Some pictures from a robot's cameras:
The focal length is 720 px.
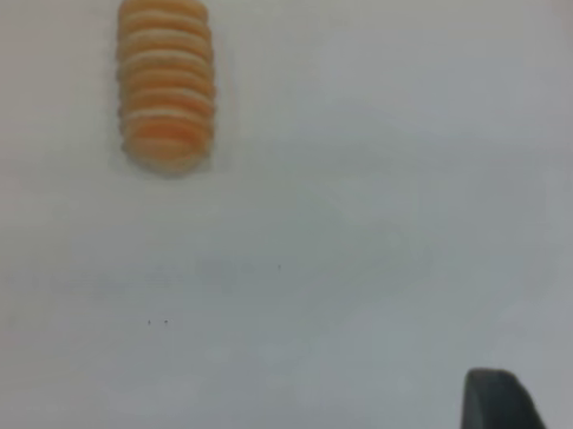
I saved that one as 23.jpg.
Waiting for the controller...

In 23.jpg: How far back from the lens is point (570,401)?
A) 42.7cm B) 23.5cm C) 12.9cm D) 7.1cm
A
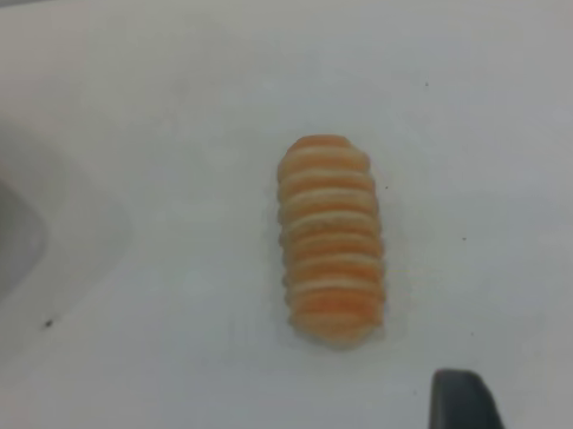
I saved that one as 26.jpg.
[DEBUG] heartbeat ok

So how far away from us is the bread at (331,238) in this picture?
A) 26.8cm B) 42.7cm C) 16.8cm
B
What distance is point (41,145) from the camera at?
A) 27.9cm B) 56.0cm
B
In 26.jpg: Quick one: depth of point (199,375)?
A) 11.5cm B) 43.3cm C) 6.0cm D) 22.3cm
B
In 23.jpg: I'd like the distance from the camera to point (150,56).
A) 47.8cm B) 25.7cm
A
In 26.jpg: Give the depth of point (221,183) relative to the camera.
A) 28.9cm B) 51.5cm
B
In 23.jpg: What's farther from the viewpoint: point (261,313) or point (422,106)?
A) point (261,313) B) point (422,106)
B
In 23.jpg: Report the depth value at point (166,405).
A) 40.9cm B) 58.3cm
A
